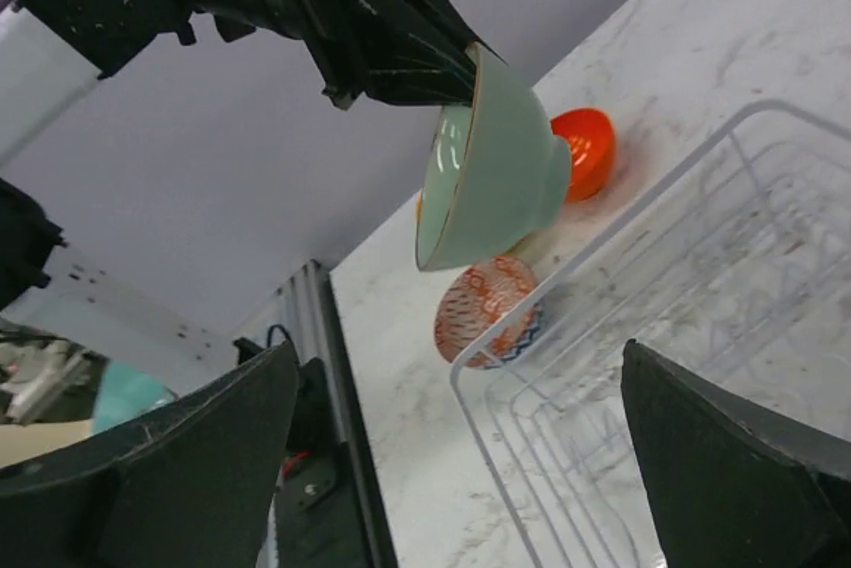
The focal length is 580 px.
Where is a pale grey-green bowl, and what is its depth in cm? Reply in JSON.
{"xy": [500, 164], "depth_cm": 25.8}
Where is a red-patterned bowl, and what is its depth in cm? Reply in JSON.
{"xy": [489, 287], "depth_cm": 59.3}
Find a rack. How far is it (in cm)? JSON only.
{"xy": [779, 265], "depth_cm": 44.8}
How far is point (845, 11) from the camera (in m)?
0.536
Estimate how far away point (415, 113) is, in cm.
83.4
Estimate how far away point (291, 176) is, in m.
0.832
